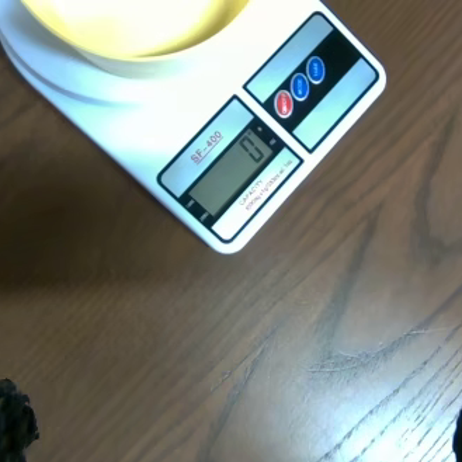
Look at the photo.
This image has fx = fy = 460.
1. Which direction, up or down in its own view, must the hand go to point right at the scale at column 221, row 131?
up
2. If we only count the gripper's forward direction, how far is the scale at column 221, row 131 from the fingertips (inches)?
7.6
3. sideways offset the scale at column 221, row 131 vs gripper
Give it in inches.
left by 0.6
